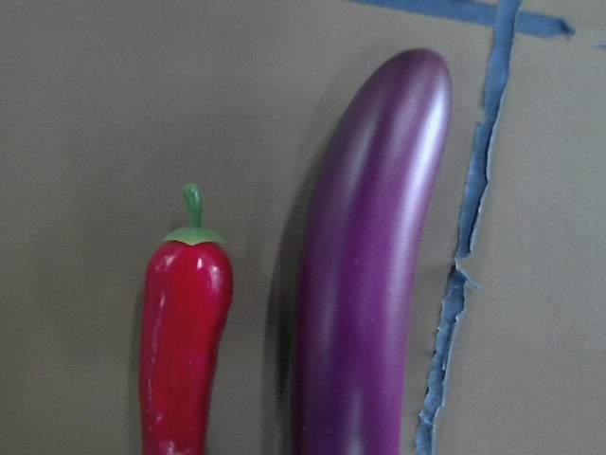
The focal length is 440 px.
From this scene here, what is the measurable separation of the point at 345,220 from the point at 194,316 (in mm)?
65

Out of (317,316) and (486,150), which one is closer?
(317,316)

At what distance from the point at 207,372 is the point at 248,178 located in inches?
3.14

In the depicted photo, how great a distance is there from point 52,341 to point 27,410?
3.1cm

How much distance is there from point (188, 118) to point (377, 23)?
9.1 cm

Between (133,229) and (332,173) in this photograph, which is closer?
(332,173)

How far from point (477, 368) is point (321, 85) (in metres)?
0.136

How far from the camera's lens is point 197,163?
7.46 inches

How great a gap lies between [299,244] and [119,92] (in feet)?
0.336

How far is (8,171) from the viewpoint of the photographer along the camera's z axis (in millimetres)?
191

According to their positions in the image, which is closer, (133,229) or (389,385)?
(389,385)

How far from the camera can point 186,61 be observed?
0.192 meters

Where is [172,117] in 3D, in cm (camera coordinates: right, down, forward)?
(-5.6, -4.9, 19.1)

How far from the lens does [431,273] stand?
185 mm

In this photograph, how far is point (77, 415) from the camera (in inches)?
7.36

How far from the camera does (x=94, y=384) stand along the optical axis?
18.7 cm

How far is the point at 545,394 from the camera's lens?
0.597ft

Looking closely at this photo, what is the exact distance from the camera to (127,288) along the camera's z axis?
0.188m

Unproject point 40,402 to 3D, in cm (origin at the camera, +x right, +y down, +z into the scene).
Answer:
(-11.3, 7.4, 18.8)

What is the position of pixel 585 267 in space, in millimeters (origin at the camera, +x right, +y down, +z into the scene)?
(118, 16, 183)

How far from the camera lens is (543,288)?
18.4 cm
